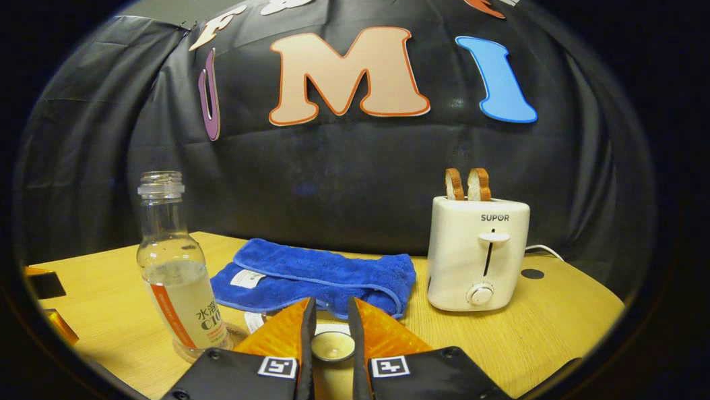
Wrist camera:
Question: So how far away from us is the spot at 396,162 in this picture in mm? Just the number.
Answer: 448

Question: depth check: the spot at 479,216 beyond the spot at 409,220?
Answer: No.

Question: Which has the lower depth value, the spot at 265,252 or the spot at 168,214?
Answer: spot at 168,214

